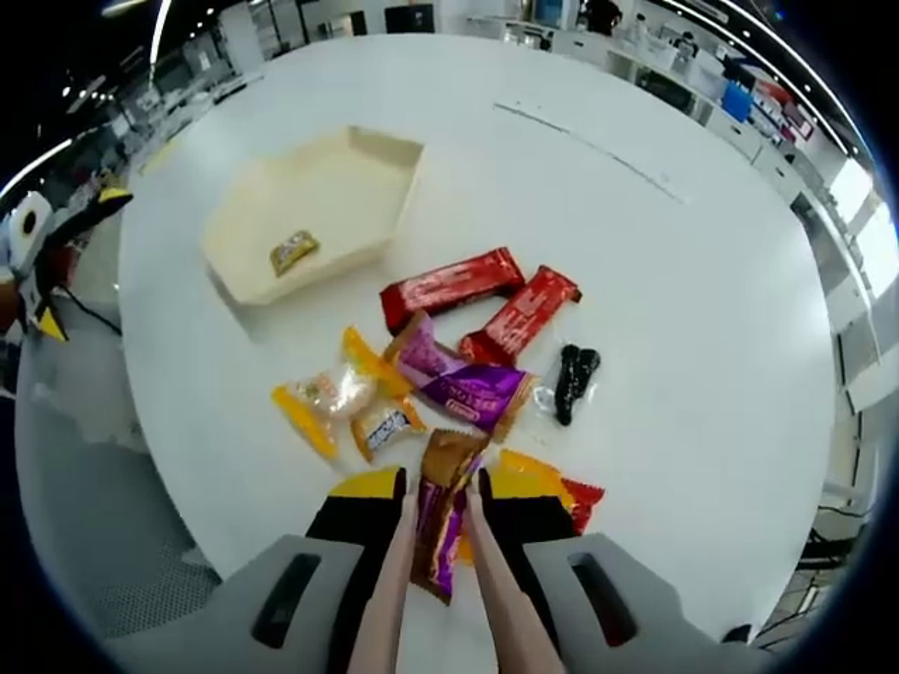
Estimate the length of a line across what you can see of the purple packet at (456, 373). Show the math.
Physical size ≈ 8.1 cm
Edges: (396, 339), (517, 409)
Size in the image = √((517 - 396)² + (409 - 339)²) = 140 px
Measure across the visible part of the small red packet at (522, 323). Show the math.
Physical size ≈ 2.6 cm
Edges: (505, 305), (533, 336)
Size in the image = √((533 - 505)² + (336 - 305)²) = 42 px
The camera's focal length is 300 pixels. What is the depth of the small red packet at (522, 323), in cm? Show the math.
Distance from the camera = focal length × physical size / size in the image = 300 × 2.6 / 42 = 18.6 cm
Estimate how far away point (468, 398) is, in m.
0.15
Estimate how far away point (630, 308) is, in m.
0.19
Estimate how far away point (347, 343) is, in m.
0.17
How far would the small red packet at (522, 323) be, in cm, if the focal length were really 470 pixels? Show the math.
Distance from the camera = focal length × physical size / size in the image = 470 × 2.6 / 42 = 29.1 cm
